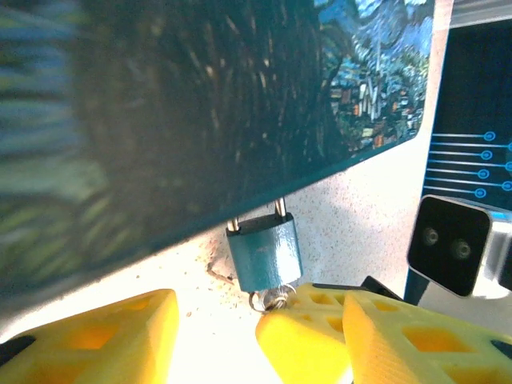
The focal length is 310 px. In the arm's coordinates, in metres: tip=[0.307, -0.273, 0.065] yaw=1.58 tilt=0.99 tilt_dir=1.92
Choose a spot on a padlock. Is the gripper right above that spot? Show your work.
Padlock: pixel (265, 254)
Going straight down, the gripper lands at: (151, 262)
Error right in the picture ≈ 0.016 m
Error up in the picture ≈ 0.009 m
Picture right, in the arm's axes = (cos(yaw), sin(yaw)) = (cos(1.58), sin(1.58)) = (-0.009, 1.000)
Picture up, in the arm's axes = (-sin(yaw), cos(yaw)) = (-1.000, -0.009)
Move = error right × picture right + error up × picture up = 0.016 × (-0.009, 1.000) + 0.009 × (-1.000, -0.009) = (-0.009, 0.016) m
Target = tip + move = (0.307, -0.273) + (-0.009, 0.016) = (0.298, -0.257) m
Length of the move = √((-0.009)² + 0.016²) = 0.018 m
Lined up (within 0.02 m)? 0.018 < 0.02, so yes
